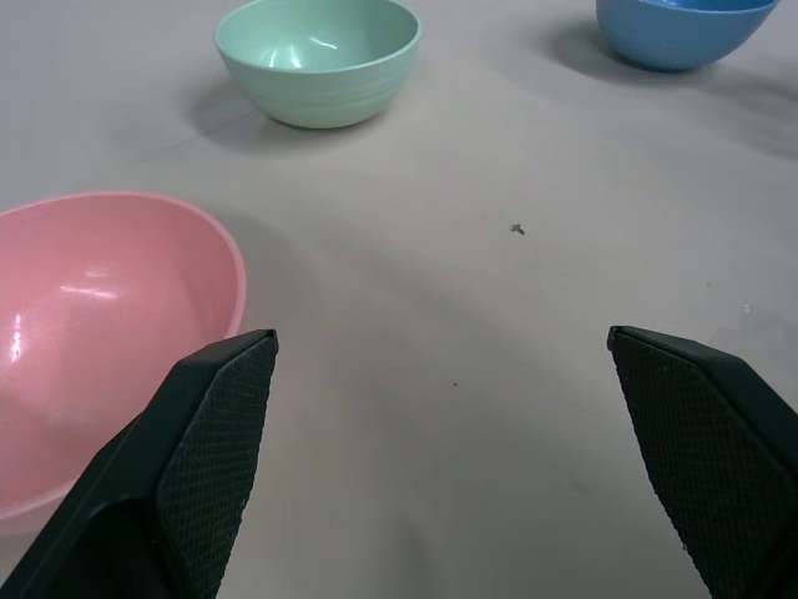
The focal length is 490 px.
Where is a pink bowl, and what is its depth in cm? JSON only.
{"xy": [120, 281], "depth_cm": 22.3}
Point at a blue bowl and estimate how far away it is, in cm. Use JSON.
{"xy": [711, 25], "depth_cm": 33.3}
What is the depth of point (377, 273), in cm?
24.6
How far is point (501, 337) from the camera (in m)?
0.22
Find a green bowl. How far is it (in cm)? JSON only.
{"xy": [289, 50], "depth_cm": 35.5}
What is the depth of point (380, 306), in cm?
23.2
